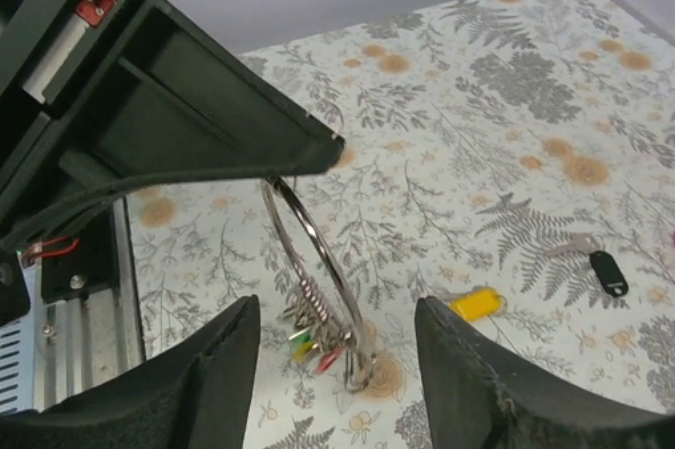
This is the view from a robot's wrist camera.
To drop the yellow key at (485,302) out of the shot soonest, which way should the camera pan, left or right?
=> left
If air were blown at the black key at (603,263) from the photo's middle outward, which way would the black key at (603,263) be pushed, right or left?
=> right
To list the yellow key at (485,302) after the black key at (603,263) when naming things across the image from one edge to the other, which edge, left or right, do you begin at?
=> right
